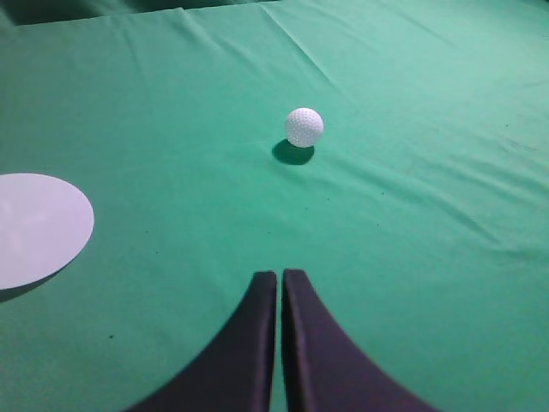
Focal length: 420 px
Measure the spot at (474, 160) to the spot at (320, 76), straight line. [centimeters] Answer in a sentence.
Answer:
The distance from the spot at (474, 160) to the spot at (320, 76) is 21.7 cm.
Note to self: check how much farther the spot at (320, 76) is from the camera than the spot at (474, 160). [centimeters] Answer in a sentence.
Answer:
Subtracting the depth of the spot at (474, 160) from that of the spot at (320, 76) gives 10.9 cm.
In the actual world, the spot at (419, 278) is how far from the spot at (412, 169)? [centimeters] Answer in a sentence.
Answer:
Going straight from the spot at (419, 278) to the spot at (412, 169) covers 13.1 cm.
which one is more distant the spot at (126, 318) or the spot at (518, 99)
Answer in a sentence.
Answer:
Out of the spot at (126, 318) and the spot at (518, 99), the one further from the camera is the spot at (518, 99).
What's the z-distance of the spot at (419, 278) from the camera? [centimeters] Answer in a sentence.
Answer:
The photo places the spot at (419, 278) at a depth of 33.0 cm.
please estimate depth for the spot at (146, 195)
[centimeters] Answer in a sentence.
Answer:
The range from the camera to the spot at (146, 195) is 37.6 cm.
Depth to the spot at (412, 169), please. [centimeters] Answer in a sentence.
Answer:
The spot at (412, 169) appears at a camera distance of 42.2 cm.
